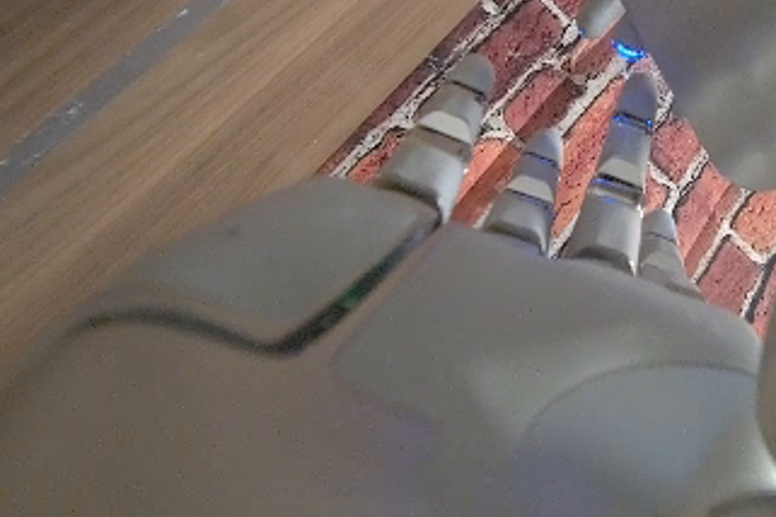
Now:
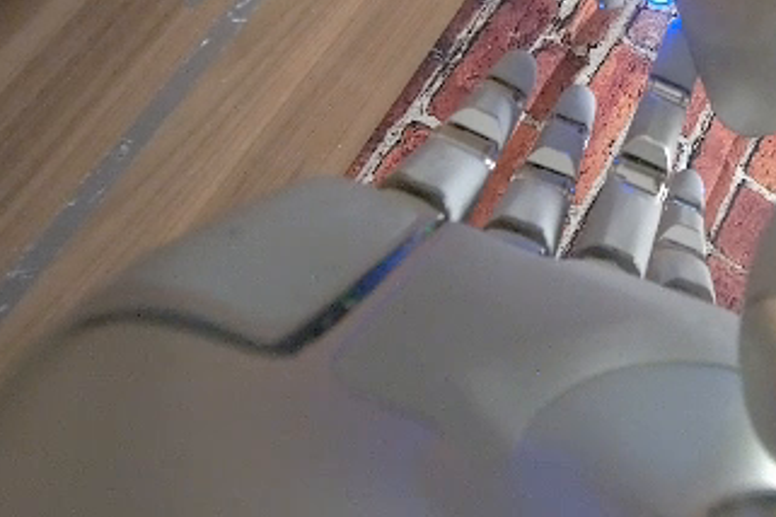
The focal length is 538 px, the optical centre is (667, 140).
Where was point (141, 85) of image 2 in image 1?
[104, 47]
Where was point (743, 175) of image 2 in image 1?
[729, 229]
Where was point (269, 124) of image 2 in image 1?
[242, 107]
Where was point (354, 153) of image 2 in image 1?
[330, 150]
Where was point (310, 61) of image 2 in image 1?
[297, 49]
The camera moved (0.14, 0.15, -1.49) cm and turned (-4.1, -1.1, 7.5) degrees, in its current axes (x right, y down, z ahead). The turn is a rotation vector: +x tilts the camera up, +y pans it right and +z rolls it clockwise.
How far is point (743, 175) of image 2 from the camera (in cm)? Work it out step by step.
Match in image 1: (729, 229)
Lens distortion: small
Corrected for the turn = (729, 229) rotated by (4.1, 1.1, -7.5) degrees = (747, 181)
Parallax in y = 181 − 175 = 6 px, too small to triangulate
Depth ≈ 62.5 cm
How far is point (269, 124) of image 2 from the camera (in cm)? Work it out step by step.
Match in image 1: (242, 107)
Lens distortion: small
Corrected for the turn = (242, 107) rotated by (4.1, 1.1, -7.5) degrees = (254, 124)
Parallax in x = 254 − 269 = -15 px
Pixels from centre = 254 − 667 = -413 px
Depth = (focal length × move right − pixels from centre × move ahead) ÷ parallax = (538 × 0.14 − (-413) × (-1.49)) ÷ (-15) = (75.32 − 615.37) ÷ (-15) = -540.05 ÷ (-15) = 36.0 cm
